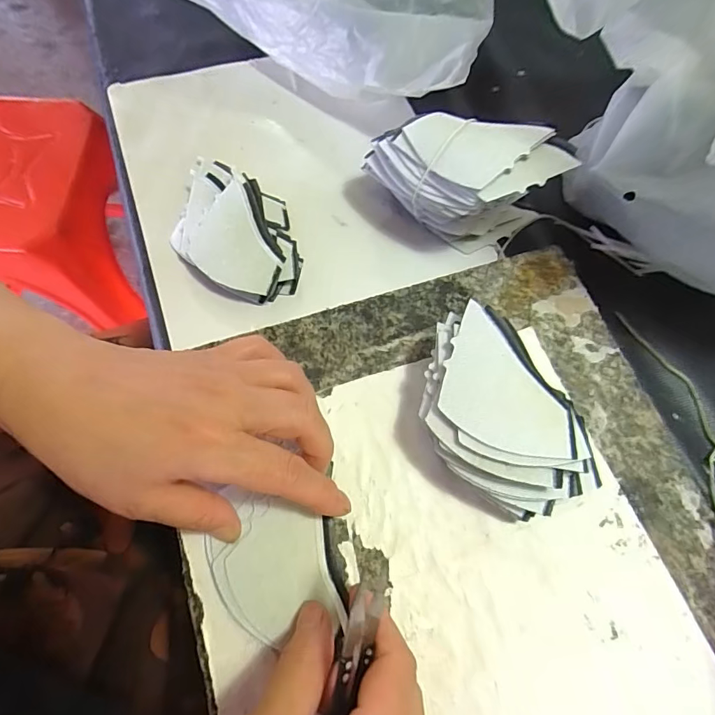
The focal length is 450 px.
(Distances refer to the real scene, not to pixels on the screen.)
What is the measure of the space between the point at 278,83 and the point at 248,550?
40.8cm

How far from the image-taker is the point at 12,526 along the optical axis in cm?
29.2

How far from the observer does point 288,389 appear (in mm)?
231

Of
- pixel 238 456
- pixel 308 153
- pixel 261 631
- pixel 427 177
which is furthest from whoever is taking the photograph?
pixel 308 153

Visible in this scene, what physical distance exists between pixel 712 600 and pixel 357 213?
343mm

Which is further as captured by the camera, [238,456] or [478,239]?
[478,239]

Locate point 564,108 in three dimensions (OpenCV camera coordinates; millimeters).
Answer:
(204, -246, 443)

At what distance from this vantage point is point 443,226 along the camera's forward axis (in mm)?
344

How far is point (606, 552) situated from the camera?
25.4cm

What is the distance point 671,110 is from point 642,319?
140 millimetres

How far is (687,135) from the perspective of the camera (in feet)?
0.888

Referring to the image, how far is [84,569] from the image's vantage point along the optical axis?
0.308m

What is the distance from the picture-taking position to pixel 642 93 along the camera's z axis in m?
0.273

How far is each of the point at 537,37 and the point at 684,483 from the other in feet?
1.331

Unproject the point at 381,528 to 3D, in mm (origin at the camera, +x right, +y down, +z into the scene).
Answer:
(14, 98, 256)

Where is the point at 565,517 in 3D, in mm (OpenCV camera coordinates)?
(121, 93, 260)

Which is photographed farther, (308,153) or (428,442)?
(308,153)

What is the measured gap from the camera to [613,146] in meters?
0.278

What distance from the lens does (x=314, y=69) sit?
0.386 meters

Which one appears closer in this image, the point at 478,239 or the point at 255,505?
the point at 255,505

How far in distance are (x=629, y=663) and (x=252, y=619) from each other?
0.198 meters

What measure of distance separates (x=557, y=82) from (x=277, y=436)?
1.460 feet

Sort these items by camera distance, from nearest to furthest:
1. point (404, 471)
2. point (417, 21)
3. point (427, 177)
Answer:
point (404, 471) → point (427, 177) → point (417, 21)
